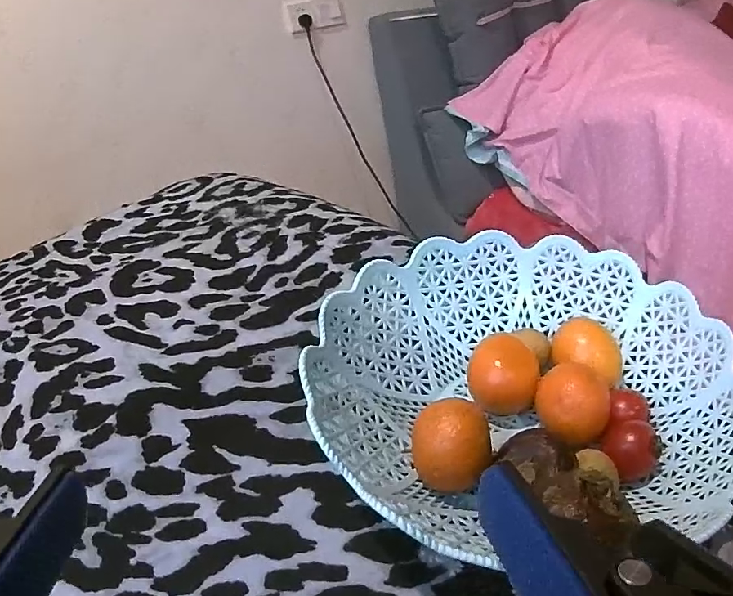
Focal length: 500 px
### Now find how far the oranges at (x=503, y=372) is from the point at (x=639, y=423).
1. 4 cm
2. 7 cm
2. 7 cm

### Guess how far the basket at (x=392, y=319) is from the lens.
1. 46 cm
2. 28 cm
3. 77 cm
2. 28 cm

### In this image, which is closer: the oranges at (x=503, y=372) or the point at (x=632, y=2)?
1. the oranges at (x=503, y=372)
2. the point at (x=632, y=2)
1. the oranges at (x=503, y=372)

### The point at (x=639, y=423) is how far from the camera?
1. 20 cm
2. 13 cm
1. 20 cm

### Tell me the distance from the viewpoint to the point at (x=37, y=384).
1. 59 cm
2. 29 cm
2. 29 cm

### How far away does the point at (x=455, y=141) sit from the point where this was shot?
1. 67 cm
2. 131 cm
2. 131 cm

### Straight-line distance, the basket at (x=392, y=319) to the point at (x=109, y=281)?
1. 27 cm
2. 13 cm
1. 27 cm

